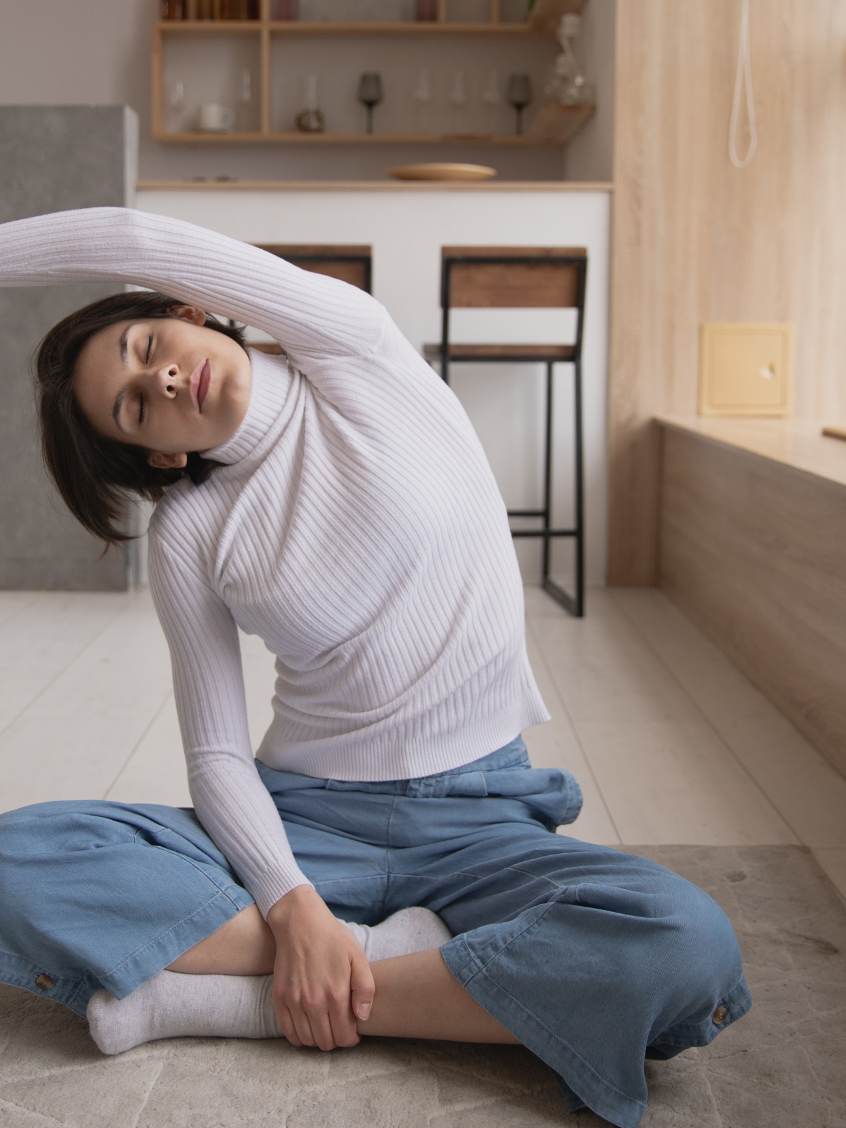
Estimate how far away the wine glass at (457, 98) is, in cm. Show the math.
Edge pixels: (457, 69), (457, 134)
True size ≈ 26.3 cm
Size in pixels = 134 - 69 = 65 px
Focal length ≈ 1180 px
Depth = focal length · true size / size in pixels = 1180 · 26.3 / 65 = 477.4 cm
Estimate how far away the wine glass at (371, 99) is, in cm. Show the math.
Edge pixels: (370, 72), (370, 133)
True size ≈ 24.8 cm
Size in pixels = 133 - 72 = 61 px
Depth = focal length · true size / size in pixels = 1180 · 24.8 / 61 = 479.7 cm
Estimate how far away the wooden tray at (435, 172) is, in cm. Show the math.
Edge pixels: (388, 172), (496, 172)
True size ≈ 31.5 cm
Size in pixels = 496 - 388 = 108 px
Depth = focal length · true size / size in pixels = 1180 · 31.5 / 108 = 344.2 cm
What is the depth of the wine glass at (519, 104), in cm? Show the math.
Edge pixels: (519, 73), (519, 134)
True size ≈ 24.5 cm
Size in pixels = 134 - 73 = 61 px
Depth = focal length · true size / size in pixels = 1180 · 24.5 / 61 = 473.9 cm
